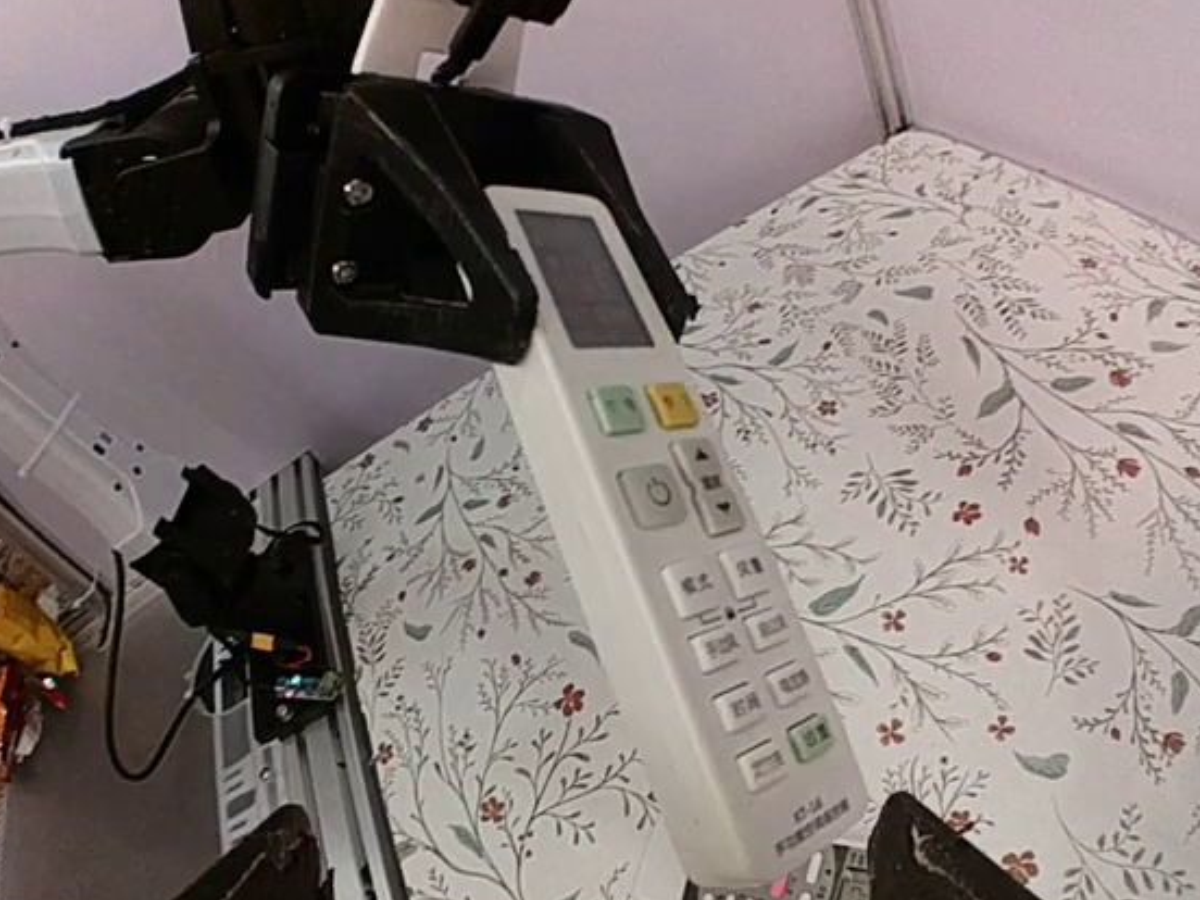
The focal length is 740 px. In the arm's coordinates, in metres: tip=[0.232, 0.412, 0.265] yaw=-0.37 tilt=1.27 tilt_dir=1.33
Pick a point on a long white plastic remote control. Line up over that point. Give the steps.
Long white plastic remote control: at (707, 659)
Spot straight below the gripper: (673, 895)
Error right in the picture ≈ 0.016 m
Error up in the picture ≈ 0.033 m
Picture right, in the arm's axes = (cos(yaw), sin(yaw)) = (cos(-0.37), sin(-0.37)) = (0.932, -0.362)
Picture up, in the arm's axes = (-sin(yaw), cos(yaw)) = (0.362, 0.932)
Move = error right * picture right + error up * picture up = 0.016 * (0.932, -0.362) + 0.033 * (0.362, 0.932) = (0.027, 0.025) m
New position = tip + move = (0.232, 0.412) + (0.027, 0.025) = (0.259, 0.437) m
Length of the move = sqrt(0.027^2 + 0.025^2) = 0.037 m
Lined up before moving (within 0.02 m)? 0.037 >= 0.02, so no
